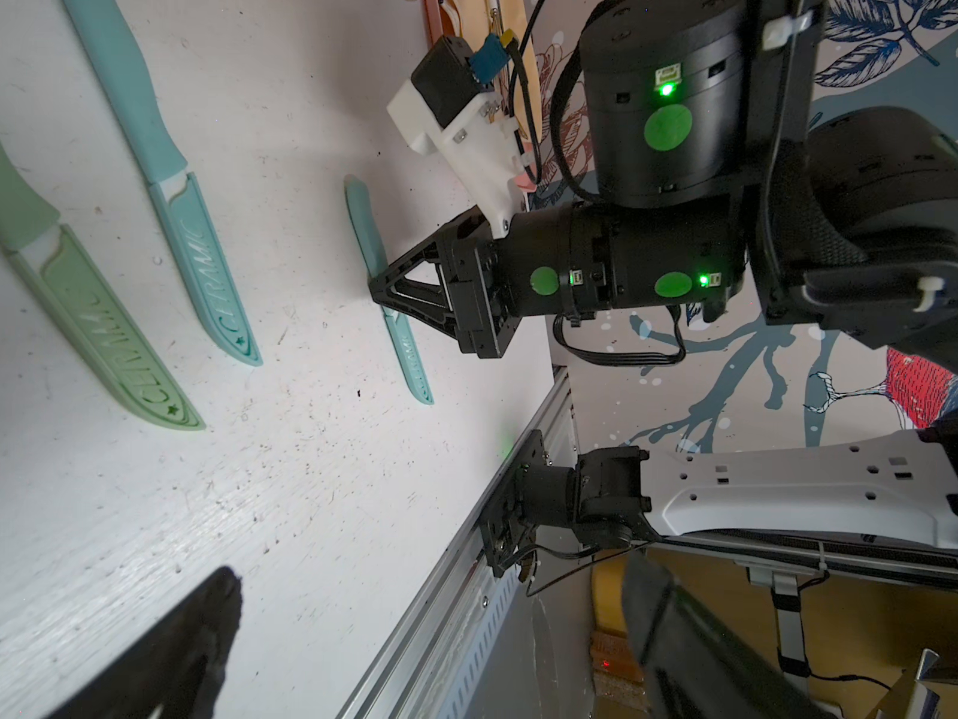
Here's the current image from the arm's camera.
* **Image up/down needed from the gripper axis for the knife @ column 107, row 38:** Up
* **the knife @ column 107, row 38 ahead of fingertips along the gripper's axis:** 12.8cm
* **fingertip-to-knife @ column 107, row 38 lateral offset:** 12.6cm left
